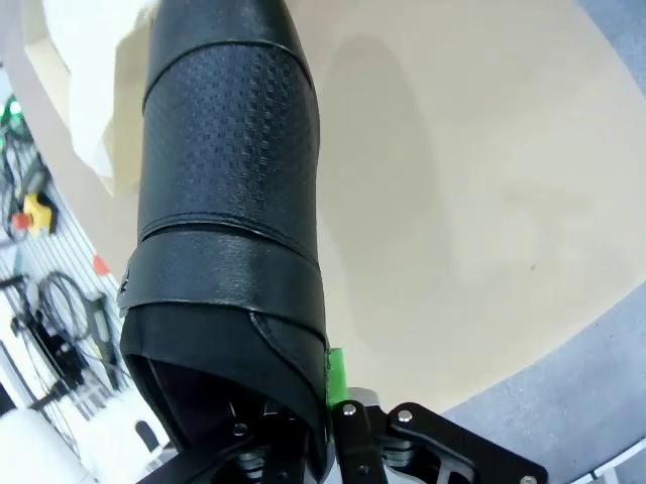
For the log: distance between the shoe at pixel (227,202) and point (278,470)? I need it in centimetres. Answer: 7.3cm.
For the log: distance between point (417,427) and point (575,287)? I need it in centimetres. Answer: 26.7cm.
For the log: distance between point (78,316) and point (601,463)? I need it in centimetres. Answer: 212.5cm.
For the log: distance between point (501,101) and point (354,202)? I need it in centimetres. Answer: 15.1cm.
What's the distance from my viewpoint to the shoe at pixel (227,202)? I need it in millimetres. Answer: 99mm.
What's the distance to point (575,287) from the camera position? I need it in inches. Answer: 10.6in.
